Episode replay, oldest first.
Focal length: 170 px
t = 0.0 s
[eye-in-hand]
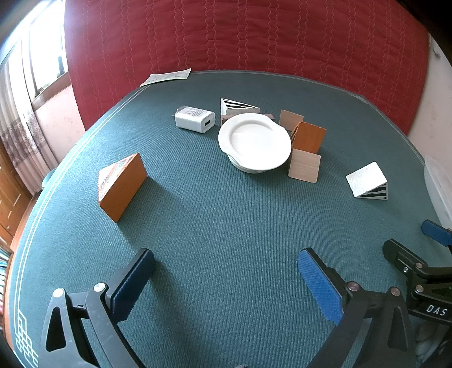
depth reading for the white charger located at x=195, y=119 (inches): 7.3
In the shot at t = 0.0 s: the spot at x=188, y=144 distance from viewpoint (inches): 7.3
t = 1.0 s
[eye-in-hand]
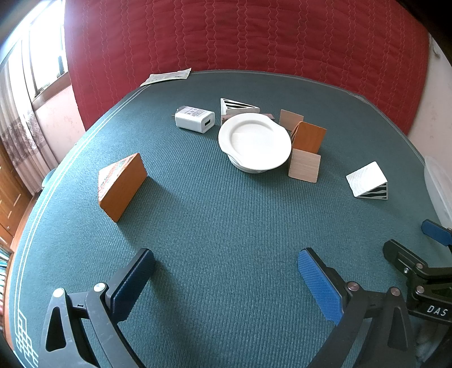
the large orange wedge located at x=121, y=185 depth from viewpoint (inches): 4.8
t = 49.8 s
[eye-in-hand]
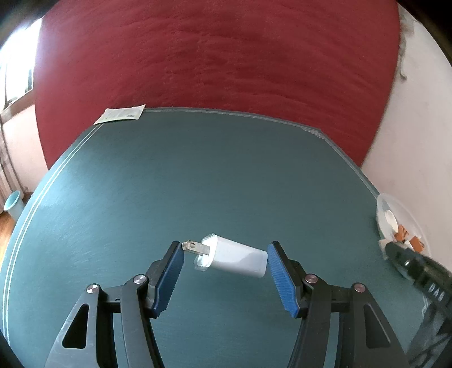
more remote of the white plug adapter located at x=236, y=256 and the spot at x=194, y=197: spot at x=194, y=197
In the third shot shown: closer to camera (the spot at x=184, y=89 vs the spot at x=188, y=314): spot at x=188, y=314
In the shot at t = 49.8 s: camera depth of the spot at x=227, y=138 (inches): 14.3
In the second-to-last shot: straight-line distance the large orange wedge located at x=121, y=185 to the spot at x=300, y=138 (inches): 6.8
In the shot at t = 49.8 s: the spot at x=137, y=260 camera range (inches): 6.2
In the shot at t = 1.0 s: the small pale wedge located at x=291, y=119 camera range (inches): 7.5
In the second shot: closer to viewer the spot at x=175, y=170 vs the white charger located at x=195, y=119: spot at x=175, y=170
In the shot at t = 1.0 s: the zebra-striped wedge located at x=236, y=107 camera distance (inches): 7.1
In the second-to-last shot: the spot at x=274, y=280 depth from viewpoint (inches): 3.9
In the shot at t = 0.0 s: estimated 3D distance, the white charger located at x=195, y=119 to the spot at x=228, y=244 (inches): 5.7
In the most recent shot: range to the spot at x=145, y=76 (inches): 15.8
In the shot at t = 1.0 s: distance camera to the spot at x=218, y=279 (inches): 4.0
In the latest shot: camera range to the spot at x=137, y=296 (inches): 2.4
